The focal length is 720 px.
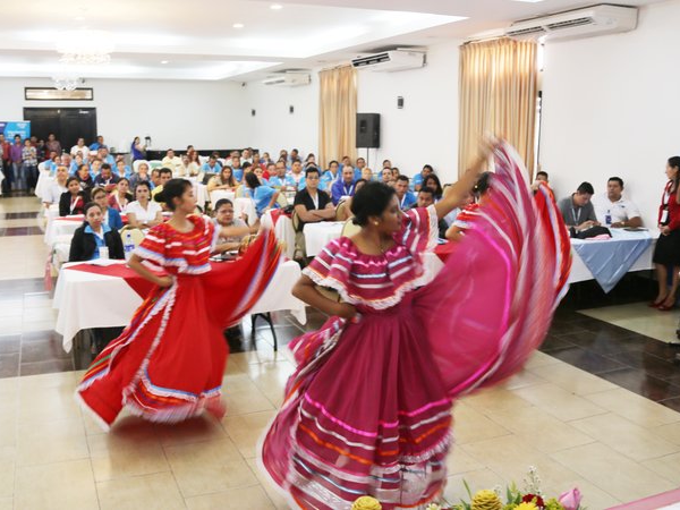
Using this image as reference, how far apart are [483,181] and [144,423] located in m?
2.85

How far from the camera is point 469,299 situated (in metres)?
2.94

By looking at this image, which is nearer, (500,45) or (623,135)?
(623,135)

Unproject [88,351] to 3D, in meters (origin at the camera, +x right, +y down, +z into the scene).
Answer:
(-2.03, 0.78, 5.76)

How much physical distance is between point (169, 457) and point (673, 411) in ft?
10.4

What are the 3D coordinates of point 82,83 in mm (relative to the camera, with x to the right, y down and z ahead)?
(-7336, -4886, 20275)

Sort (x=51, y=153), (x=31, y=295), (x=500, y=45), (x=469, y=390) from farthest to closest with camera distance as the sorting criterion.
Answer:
(x=51, y=153), (x=500, y=45), (x=31, y=295), (x=469, y=390)

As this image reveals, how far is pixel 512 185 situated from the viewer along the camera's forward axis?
2.86 metres

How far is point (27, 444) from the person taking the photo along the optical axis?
13.3ft

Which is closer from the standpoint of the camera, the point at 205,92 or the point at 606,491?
the point at 606,491

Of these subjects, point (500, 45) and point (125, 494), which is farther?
point (500, 45)

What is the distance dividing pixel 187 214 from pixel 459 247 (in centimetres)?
183

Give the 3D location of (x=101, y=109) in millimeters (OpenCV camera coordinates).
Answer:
(-7200, -4396, 21533)

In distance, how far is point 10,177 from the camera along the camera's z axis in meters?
20.0

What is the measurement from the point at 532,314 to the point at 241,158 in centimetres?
1694

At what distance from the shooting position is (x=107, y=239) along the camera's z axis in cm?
586

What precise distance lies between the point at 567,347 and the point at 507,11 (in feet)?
14.7

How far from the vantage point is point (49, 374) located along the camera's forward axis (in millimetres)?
5234

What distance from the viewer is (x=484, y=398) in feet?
16.1

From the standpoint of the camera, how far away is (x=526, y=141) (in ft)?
33.3

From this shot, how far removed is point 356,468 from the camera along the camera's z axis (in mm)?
2893

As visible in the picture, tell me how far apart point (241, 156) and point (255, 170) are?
233 inches

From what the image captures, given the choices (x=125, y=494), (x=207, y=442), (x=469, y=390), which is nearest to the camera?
(x=469, y=390)
